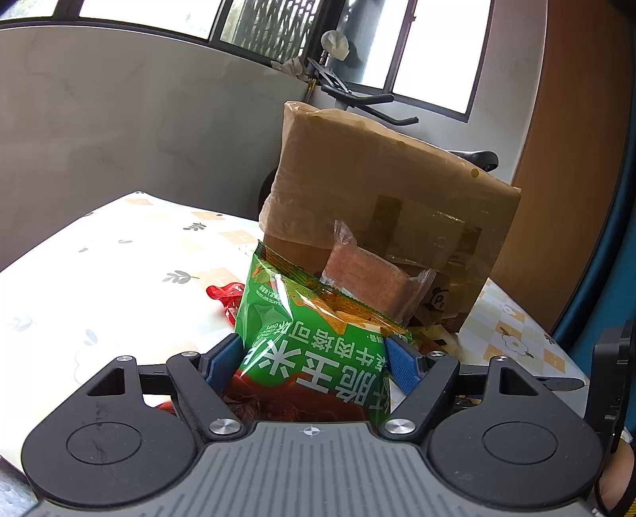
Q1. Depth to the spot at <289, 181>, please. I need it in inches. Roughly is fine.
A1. Around 11 in.

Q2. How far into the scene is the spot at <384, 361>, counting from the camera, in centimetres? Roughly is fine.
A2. Around 12 cm.

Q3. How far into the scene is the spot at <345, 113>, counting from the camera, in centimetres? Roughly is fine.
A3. Around 27 cm.

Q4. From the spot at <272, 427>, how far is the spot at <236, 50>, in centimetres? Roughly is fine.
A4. Around 170 cm.

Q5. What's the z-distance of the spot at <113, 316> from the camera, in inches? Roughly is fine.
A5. Around 10 in.

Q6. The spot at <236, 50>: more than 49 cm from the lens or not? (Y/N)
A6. Y.

